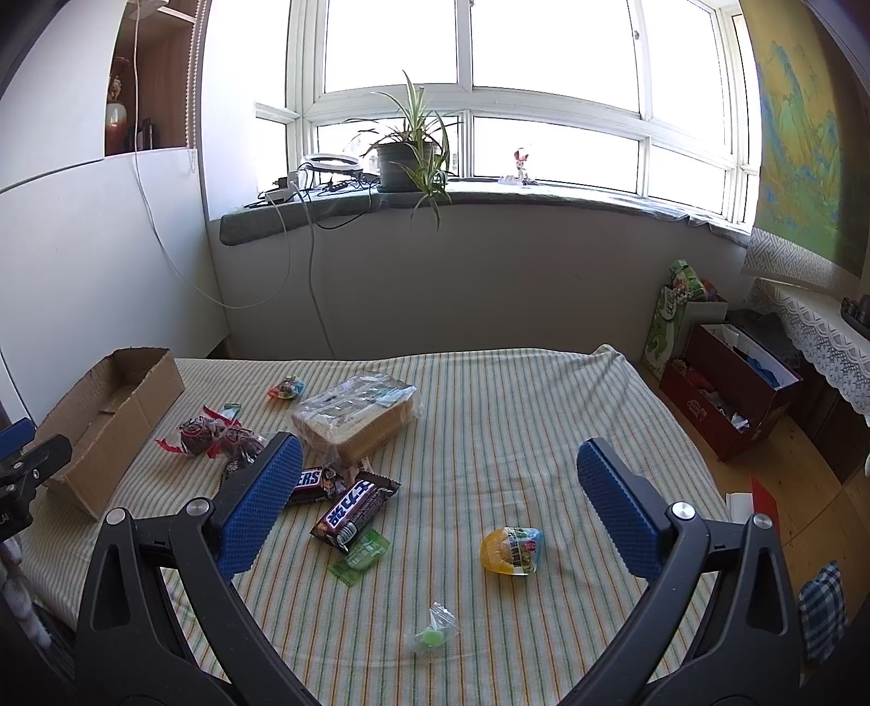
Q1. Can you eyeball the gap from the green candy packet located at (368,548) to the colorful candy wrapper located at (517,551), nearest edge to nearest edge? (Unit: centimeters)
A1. 6.7

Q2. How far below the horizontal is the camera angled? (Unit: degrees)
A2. 31

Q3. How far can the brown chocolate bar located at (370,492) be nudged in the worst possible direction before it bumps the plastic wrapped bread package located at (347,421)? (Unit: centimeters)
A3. 1.9

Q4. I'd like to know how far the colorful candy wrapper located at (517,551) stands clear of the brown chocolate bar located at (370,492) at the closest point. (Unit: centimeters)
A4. 8.1

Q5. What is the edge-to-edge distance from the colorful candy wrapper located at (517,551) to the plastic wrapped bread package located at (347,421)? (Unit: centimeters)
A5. 13.1

